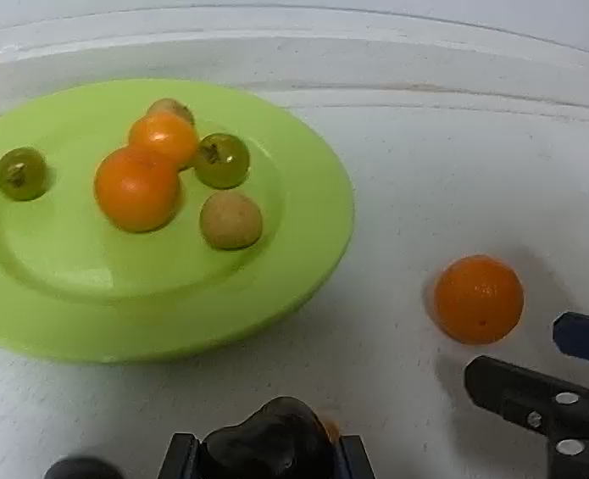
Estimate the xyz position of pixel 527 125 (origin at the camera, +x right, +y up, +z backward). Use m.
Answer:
(0.209, 0.108, -0.432)

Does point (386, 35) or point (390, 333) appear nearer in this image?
point (390, 333)

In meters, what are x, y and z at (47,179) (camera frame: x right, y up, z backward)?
(-0.134, 0.037, -0.263)

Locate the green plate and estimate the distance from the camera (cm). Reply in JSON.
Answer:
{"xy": [136, 320], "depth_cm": 19.6}

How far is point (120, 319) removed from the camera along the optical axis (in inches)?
7.66

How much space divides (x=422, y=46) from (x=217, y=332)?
32.0 cm

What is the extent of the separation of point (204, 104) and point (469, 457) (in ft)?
0.82

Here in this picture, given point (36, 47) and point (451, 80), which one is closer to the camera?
point (36, 47)

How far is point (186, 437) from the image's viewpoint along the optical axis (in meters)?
0.11

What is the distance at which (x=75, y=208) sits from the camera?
0.817 feet

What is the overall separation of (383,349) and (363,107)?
22.6 centimetres

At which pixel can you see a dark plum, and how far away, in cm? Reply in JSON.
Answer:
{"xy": [268, 461], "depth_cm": 10.1}

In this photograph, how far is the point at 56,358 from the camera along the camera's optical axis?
0.561 feet

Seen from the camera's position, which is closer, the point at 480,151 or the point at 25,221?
the point at 25,221

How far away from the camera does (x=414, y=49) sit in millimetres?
403

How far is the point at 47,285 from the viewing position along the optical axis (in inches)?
8.18

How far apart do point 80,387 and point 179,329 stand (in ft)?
0.15

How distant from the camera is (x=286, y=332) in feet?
0.72

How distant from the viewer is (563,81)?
480 millimetres
